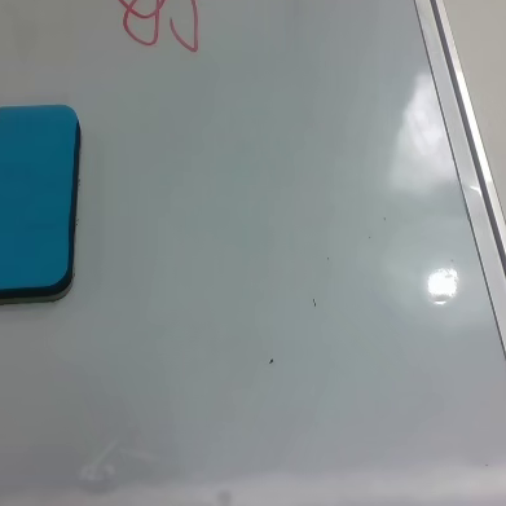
The whiteboard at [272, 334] within 23in of the fingers' ends? Format: JSON
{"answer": true}

